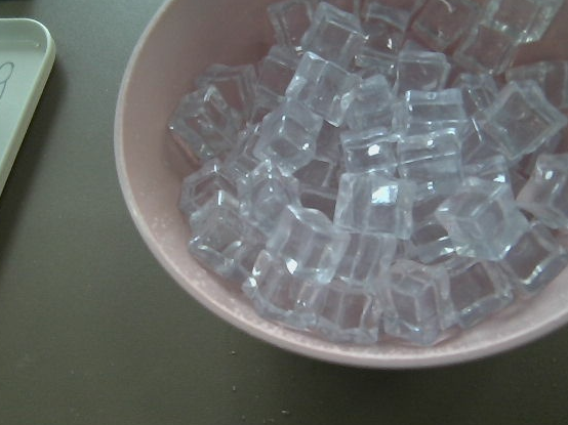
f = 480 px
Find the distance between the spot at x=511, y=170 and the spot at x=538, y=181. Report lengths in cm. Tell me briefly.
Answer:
The spot at x=538, y=181 lies at a distance from the spot at x=511, y=170 of about 1.3 centimetres.
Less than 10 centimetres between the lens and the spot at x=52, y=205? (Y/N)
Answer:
N.
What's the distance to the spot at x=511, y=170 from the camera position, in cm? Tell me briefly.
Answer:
Relative to the camera, the spot at x=511, y=170 sits at a depth of 19.6 centimetres.
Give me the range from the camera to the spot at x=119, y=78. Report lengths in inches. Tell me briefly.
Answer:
In this image, the depth of the spot at x=119, y=78 is roughly 12.8 inches.
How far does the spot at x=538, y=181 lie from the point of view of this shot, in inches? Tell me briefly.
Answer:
From the lens, the spot at x=538, y=181 is about 7.3 inches away.
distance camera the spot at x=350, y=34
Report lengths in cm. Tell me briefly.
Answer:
The camera sees the spot at x=350, y=34 at a depth of 22.7 centimetres.
